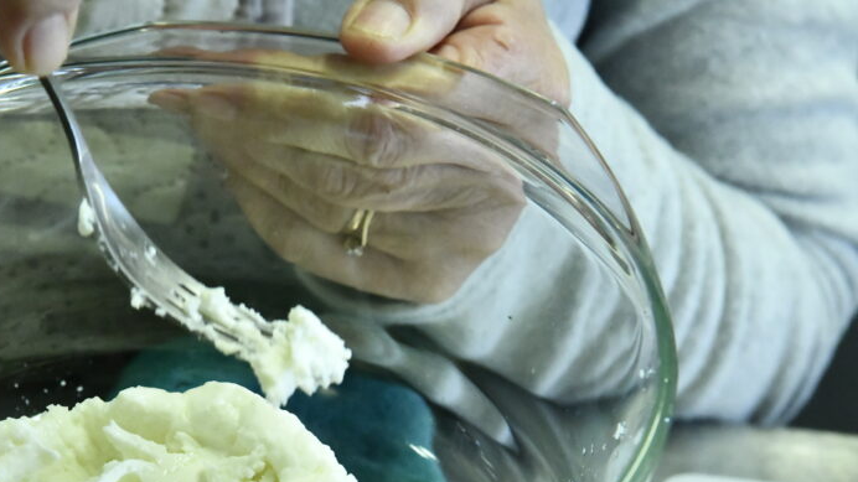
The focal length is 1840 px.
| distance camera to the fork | 49 cm |
